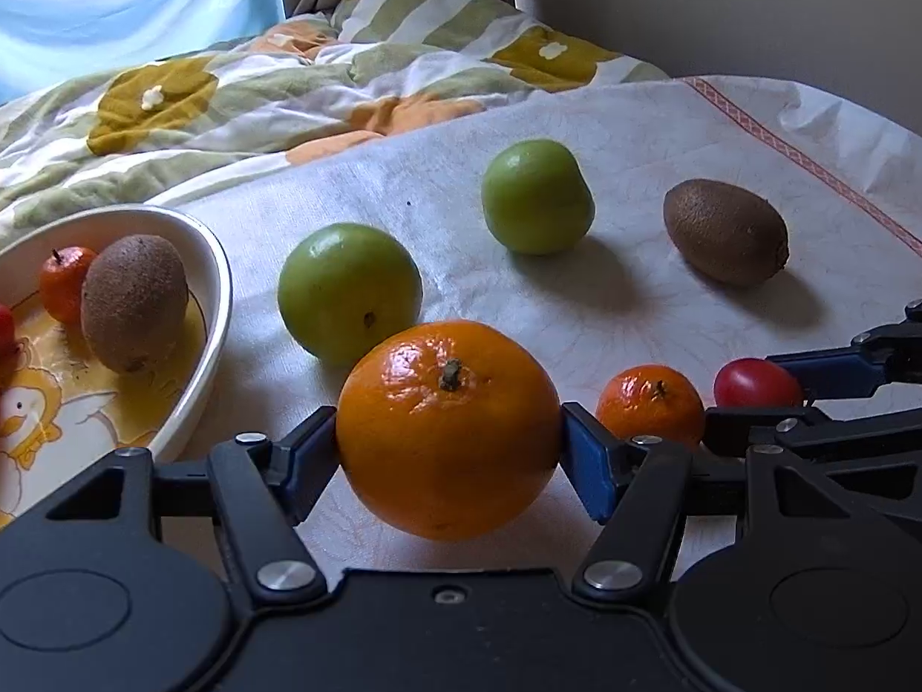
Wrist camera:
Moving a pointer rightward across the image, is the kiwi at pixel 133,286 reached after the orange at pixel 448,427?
No
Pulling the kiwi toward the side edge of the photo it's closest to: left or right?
Left
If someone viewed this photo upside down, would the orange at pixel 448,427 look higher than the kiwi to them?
Yes
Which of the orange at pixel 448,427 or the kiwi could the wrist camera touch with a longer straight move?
The kiwi
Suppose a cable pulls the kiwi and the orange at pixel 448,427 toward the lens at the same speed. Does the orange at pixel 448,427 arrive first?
Yes
